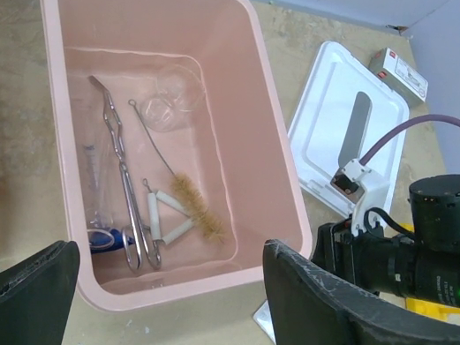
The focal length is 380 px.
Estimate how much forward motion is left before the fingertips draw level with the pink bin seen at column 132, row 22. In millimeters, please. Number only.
309
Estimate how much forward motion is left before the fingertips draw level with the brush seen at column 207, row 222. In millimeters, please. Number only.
179
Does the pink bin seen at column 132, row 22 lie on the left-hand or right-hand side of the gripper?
left
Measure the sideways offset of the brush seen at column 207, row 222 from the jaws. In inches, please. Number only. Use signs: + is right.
+1.1
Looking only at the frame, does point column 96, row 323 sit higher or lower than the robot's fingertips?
lower
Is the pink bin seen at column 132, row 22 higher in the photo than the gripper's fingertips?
yes
